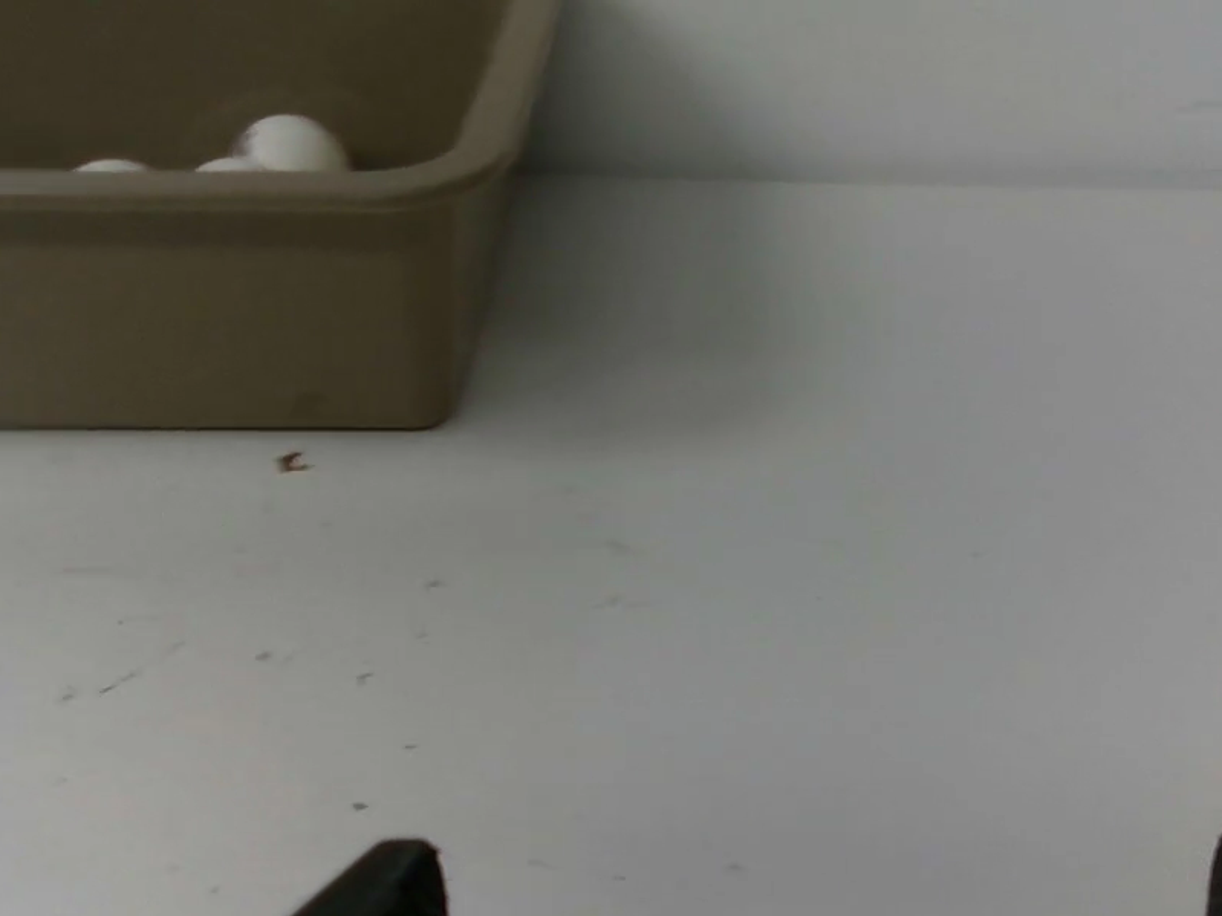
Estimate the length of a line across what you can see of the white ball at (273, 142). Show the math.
Actual span ≈ 3.5 cm
Endpoints: (237, 142), (340, 142)
Apparent span = 340 − 237 = 103 px
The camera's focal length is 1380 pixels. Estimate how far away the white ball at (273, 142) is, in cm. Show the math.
Depth = focal length × actual span ÷ apparent span = 1380 × 3.5 ÷ 103 = 46.9 cm
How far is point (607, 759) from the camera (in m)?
0.319
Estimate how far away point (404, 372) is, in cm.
39.6
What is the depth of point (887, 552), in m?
0.380
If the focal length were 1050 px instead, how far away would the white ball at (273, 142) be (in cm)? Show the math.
Depth = focal length × actual span ÷ apparent span = 1050 × 3.5 ÷ 103 = 35.7 cm
